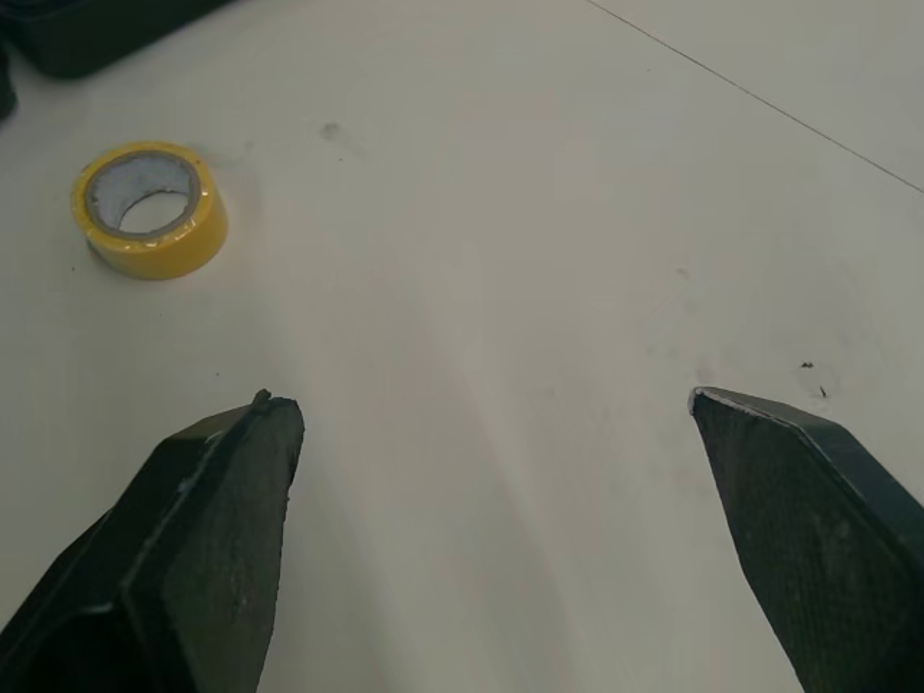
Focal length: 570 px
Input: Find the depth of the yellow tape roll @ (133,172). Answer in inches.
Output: Close to 8.0 inches.
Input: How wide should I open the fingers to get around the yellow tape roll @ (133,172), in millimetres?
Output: Around 43 millimetres across.
